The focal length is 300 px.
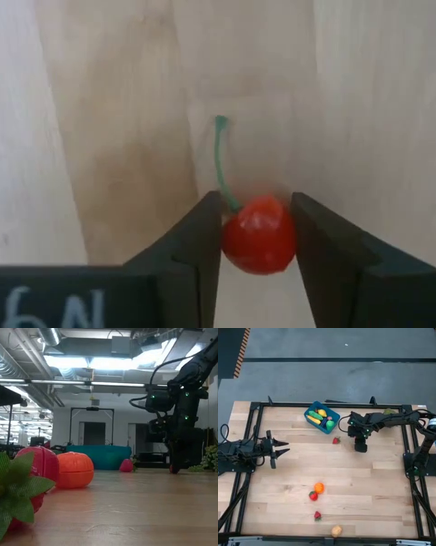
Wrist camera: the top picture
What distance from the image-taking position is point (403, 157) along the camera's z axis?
0.108 metres

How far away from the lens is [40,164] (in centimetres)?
11.3

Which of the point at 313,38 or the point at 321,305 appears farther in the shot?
the point at 313,38

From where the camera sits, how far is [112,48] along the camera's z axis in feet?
0.345

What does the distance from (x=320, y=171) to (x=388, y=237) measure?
39 millimetres

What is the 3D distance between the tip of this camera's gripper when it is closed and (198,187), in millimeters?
22

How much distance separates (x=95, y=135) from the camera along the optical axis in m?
0.110

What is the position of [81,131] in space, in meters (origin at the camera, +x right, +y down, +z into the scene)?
(-0.051, -0.012, 0.110)

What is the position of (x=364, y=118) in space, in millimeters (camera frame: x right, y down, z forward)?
(53, -16, 106)

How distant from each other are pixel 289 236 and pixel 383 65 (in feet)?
0.226

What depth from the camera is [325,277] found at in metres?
0.072

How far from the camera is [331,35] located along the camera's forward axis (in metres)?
0.102

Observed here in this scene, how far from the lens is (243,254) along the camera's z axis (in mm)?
96

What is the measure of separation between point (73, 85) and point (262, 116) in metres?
0.070

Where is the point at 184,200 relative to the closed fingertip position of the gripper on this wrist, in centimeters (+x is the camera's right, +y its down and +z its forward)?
(-2.5, -0.4, 0.5)

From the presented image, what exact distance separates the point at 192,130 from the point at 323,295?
0.223 ft

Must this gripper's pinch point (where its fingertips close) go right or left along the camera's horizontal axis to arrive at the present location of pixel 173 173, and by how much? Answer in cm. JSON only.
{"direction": "left", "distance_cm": 2.9}

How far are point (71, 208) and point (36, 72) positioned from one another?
0.052m

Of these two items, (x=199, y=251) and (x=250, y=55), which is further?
(x=250, y=55)

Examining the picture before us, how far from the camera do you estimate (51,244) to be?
0.387 feet

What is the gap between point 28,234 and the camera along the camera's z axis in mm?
118

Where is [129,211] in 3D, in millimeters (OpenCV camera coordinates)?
(-34, 18, 115)

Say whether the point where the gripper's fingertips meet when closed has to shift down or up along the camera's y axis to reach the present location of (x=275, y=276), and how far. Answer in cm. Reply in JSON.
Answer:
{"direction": "down", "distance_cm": 2.7}

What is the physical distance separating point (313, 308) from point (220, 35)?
0.301ft

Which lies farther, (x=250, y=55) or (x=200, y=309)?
(x=250, y=55)
